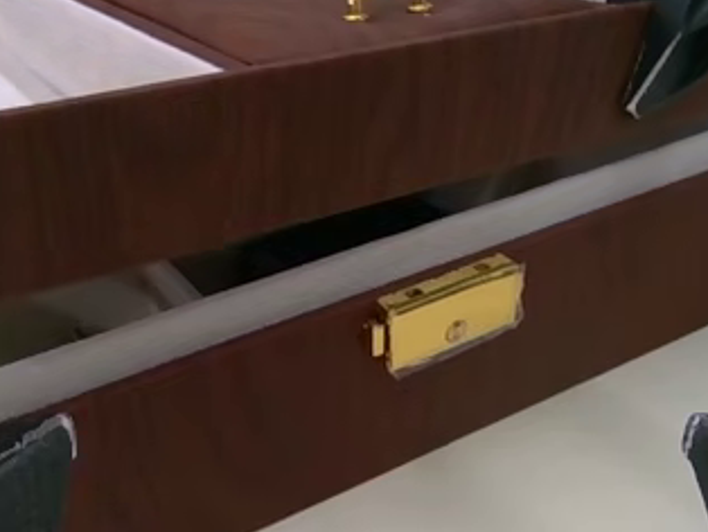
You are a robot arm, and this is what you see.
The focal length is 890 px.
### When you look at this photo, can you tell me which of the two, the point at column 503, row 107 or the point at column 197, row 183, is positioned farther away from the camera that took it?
The point at column 503, row 107.

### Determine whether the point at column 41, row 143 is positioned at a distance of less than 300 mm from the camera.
Yep.

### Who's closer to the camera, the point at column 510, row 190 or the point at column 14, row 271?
The point at column 14, row 271.

